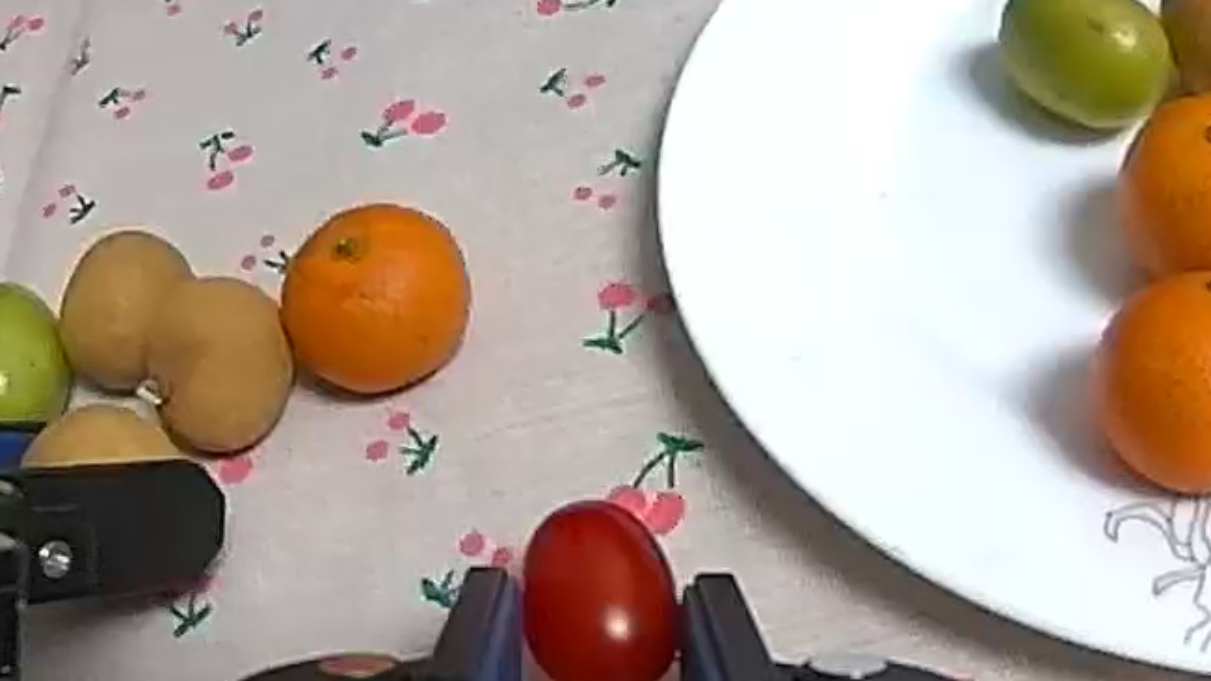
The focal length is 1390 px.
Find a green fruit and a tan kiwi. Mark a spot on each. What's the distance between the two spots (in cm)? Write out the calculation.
Green fruit: pixel (1081, 54), depth ≈ 21.4 cm
Tan kiwi: pixel (214, 341), depth ≈ 22.5 cm
Gap in the image plane ≈ 15.0 cm
Depth gap = 22.5 - 21.4 = 1.1 cm
Total distance = sqrt(gap in the image plane^2 + depth gap^2) = sqrt(15.0^2 + 1.1^2) = 15.0 cm
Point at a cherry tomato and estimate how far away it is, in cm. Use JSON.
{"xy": [596, 585], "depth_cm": 14.8}
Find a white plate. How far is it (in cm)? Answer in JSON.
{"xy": [895, 274], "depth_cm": 21.4}
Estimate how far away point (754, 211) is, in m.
0.22
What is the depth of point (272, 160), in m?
0.29
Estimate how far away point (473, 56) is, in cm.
29.3
